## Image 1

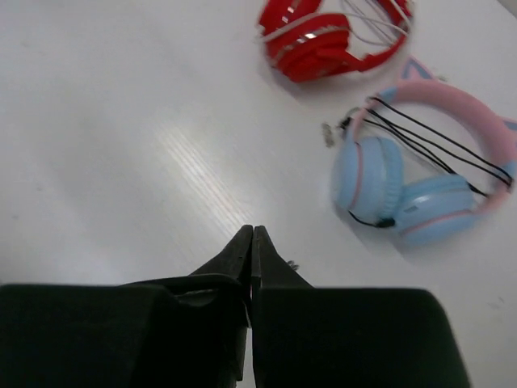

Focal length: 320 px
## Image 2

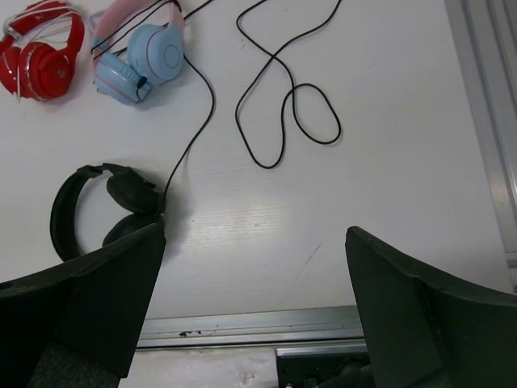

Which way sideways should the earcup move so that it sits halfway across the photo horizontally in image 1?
Left
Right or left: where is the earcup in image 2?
Left
